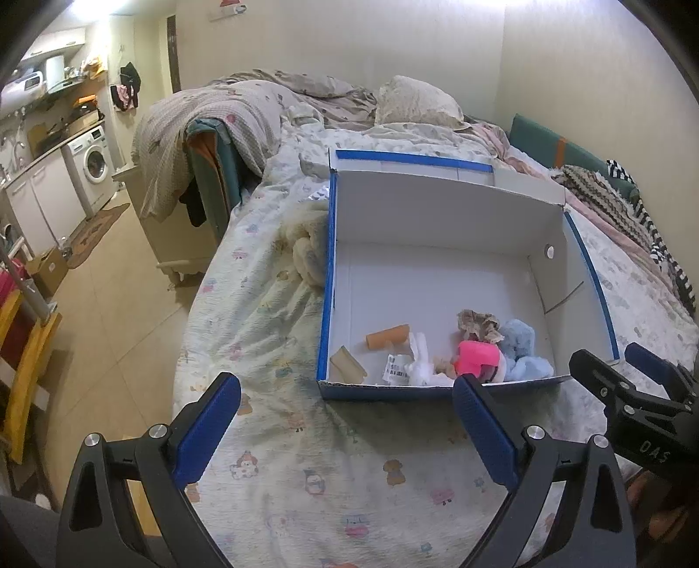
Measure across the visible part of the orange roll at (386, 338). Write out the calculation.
Real span ≈ 5.2 cm
Opposite edges: (366, 344), (409, 332)
Span in the image = √((409 - 366)² + (344 - 332)²) = 45 px
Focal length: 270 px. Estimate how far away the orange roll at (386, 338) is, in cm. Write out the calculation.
Distance = focal length × real span / span in the image = 270 × 5.2 / 45 = 31.2 cm
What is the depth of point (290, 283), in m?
0.379
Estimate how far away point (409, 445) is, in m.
0.242
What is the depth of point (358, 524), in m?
0.181
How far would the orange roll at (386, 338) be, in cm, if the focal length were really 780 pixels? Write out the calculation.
Distance = focal length × real span / span in the image = 780 × 5.2 / 45 = 90.1 cm
